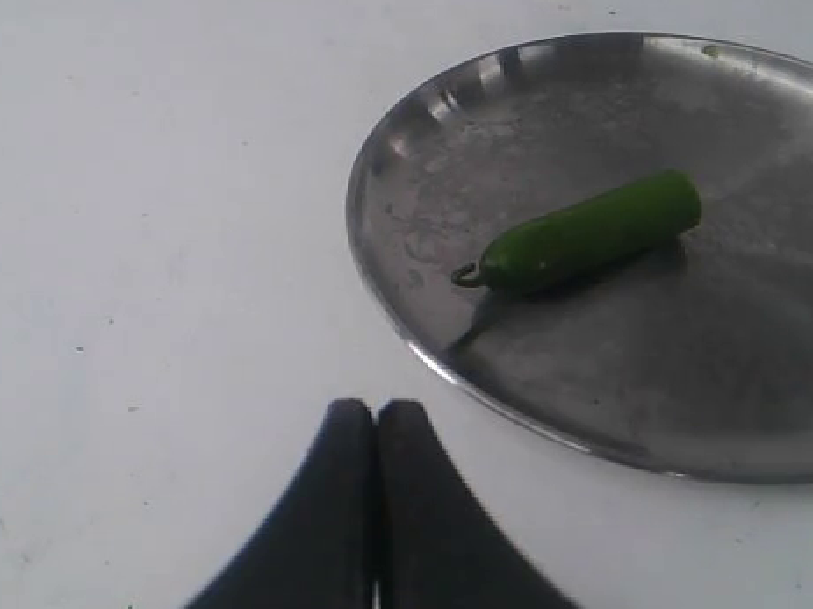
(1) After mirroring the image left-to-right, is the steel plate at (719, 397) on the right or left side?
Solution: left
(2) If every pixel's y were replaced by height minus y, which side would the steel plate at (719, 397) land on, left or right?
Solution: right
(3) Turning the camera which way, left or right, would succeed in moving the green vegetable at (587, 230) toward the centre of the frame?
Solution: right
